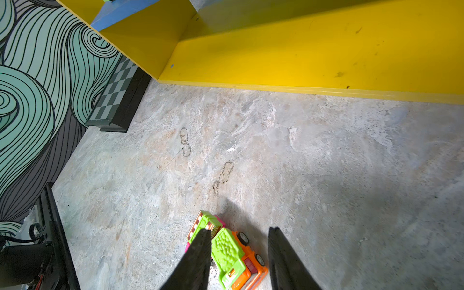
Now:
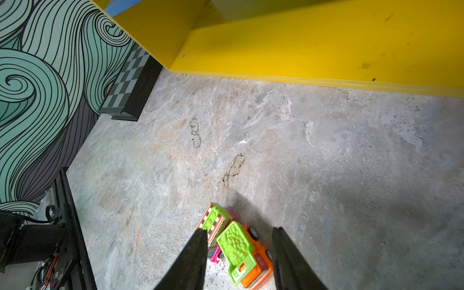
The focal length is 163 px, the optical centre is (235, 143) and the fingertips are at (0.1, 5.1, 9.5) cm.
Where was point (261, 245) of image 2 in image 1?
[251, 249]
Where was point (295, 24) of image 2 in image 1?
[277, 36]
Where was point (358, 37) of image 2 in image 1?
[333, 48]
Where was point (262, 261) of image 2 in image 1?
[251, 266]
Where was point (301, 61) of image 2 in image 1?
[283, 71]
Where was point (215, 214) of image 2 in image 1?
[205, 222]
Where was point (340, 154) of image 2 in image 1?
[321, 157]
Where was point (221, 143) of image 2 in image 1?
[210, 151]
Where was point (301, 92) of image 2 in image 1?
[284, 100]
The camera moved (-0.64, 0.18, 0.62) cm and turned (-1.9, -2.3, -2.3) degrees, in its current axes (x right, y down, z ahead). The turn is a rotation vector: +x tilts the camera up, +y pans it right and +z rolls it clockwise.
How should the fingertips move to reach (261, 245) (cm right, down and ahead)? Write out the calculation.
Same point in image 1: (251, 249)
Lens distortion: small
Corrected for the turn = (251, 249) rotated by (1.9, 2.3, 2.3) degrees = (253, 243)
Parallax in x = 253 − 261 = -8 px, too small to triangulate
Estimated depth ≈ 15.6 cm
Right of the camera ≈ 2.5 cm
Down from the camera ≈ 9.1 cm
From the fingertips = (right, down, depth) − fingertips = (2.5, 9.1, 15.6) − (0.1, 5.1, 9.5) = (2.4, 4.0, 6.1) cm
If I closed now, would that point be between the fingertips? no
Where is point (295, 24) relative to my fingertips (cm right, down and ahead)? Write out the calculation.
Same point in image 1: (277, 36)
Lens distortion: small
Corrected for the turn = (277, 36) rotated by (1.9, 2.3, 2.3) degrees = (290, 29)
Parallax in x = 290 − 295 = -5 px, too small to triangulate
Estimated depth ≈ 21.4 cm
Right of the camera ≈ 7.8 cm
Down from the camera ≈ -14.5 cm
From the fingertips = (right, down, depth) − fingertips = (7.8, -14.5, 21.4) − (0.1, 5.1, 9.5) = (7.7, -19.6, 11.9) cm
If I closed now, would that point be between the fingertips? no
